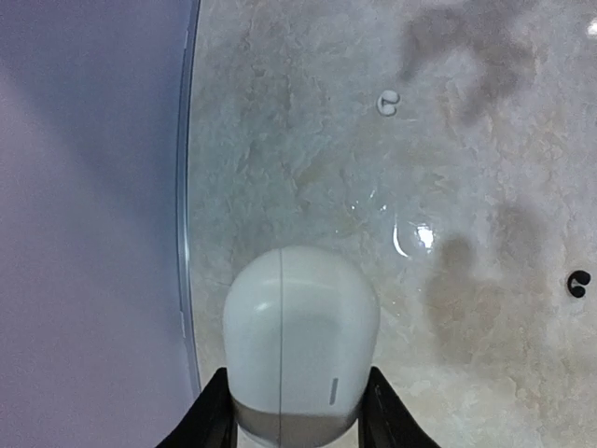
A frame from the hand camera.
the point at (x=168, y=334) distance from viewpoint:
45.8 centimeters.
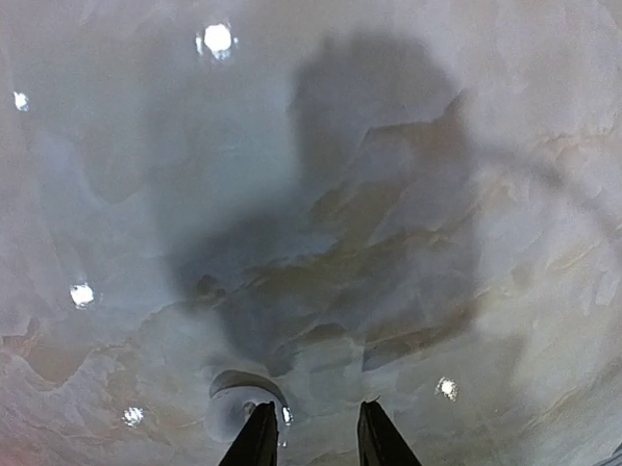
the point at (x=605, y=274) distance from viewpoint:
9.9 centimeters.
